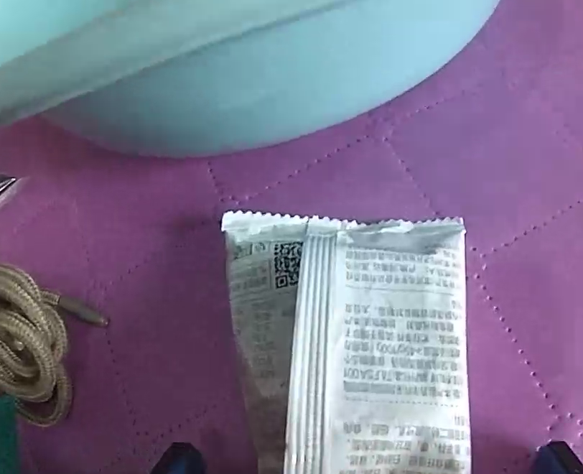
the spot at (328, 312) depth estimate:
10.1 cm
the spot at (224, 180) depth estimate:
16.0 cm
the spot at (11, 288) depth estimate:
12.7 cm
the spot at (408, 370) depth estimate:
9.2 cm
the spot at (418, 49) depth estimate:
11.4 cm
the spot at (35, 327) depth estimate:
12.7 cm
